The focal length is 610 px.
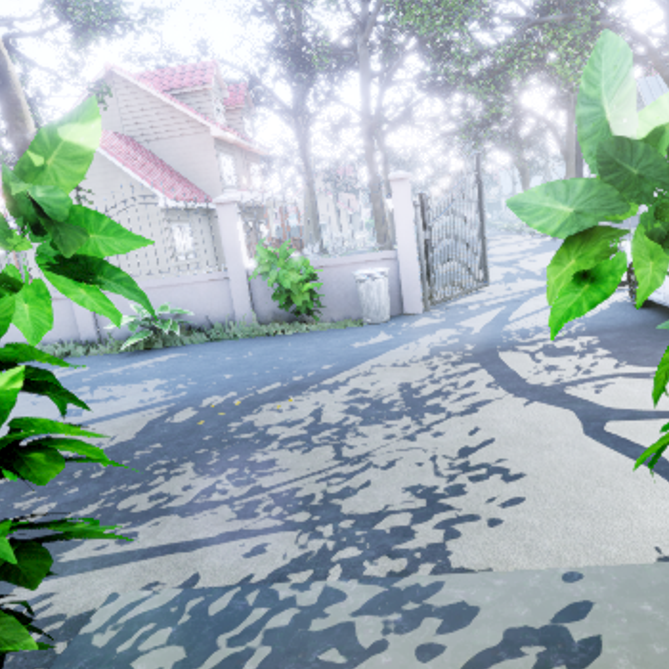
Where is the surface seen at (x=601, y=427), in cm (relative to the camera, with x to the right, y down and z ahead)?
(211, 74, 468)

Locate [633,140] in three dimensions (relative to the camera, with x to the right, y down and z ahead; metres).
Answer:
(0.80, -0.51, 1.66)

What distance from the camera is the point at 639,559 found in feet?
9.43

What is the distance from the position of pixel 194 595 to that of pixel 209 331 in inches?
358

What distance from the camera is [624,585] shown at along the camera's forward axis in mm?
2453

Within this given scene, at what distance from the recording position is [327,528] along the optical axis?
12.0 ft

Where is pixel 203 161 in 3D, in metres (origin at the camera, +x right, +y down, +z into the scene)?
(-5.82, -7.64, 28.84)

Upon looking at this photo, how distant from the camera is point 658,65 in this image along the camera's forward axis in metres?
17.7

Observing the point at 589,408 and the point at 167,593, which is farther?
the point at 589,408

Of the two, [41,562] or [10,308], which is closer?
[41,562]

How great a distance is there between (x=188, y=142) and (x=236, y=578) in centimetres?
2799

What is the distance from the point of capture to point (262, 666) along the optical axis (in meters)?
2.29

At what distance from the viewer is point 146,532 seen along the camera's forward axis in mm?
3962

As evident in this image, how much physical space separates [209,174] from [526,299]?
2053cm

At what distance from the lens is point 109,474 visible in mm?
5154

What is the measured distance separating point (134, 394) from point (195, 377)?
0.89 meters

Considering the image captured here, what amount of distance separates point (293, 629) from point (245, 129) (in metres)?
34.3

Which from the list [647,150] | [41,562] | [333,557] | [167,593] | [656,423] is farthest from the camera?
[656,423]

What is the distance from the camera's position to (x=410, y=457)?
4.61m

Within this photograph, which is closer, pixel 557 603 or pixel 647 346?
pixel 557 603

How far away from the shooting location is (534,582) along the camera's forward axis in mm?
2573

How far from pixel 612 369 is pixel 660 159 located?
502cm

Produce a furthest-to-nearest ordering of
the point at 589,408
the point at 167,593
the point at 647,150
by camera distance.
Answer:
the point at 589,408 > the point at 167,593 > the point at 647,150
